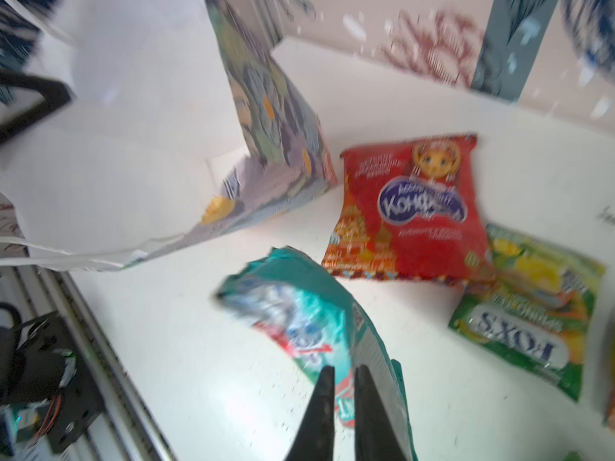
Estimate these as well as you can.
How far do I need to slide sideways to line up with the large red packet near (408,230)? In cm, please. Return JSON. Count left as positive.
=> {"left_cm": -8.3}
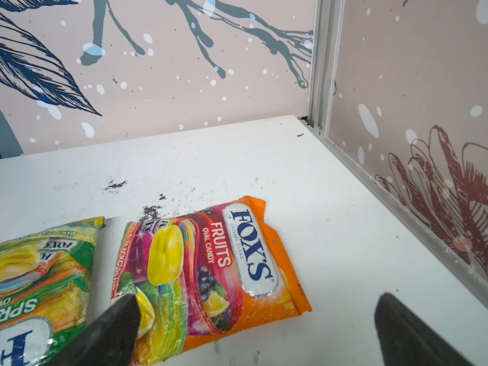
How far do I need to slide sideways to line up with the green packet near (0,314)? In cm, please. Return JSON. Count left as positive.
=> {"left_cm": 18.7}
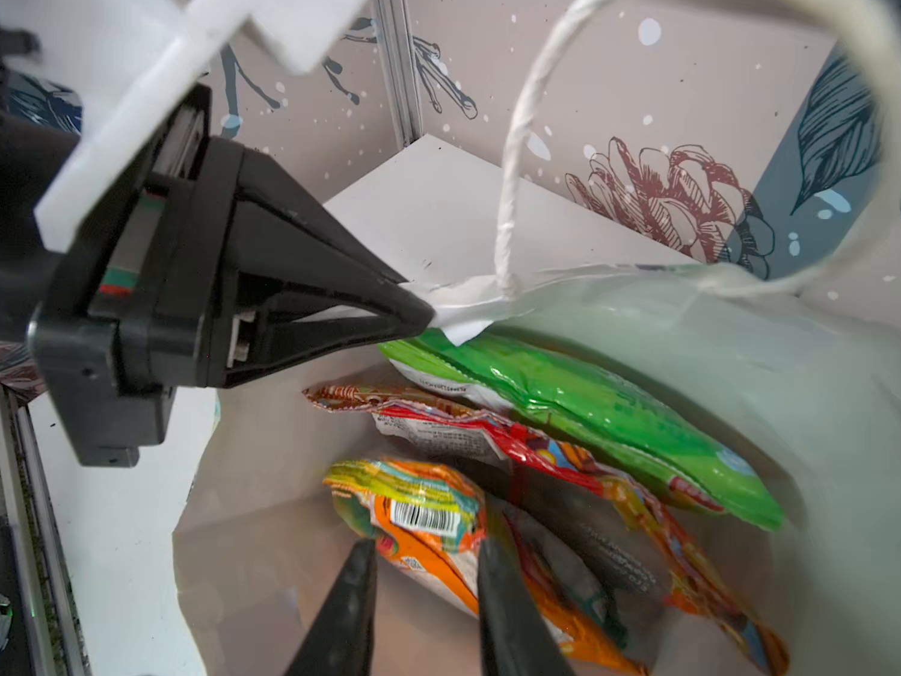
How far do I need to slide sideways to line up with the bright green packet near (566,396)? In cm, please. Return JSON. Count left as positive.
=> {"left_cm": -5.9}
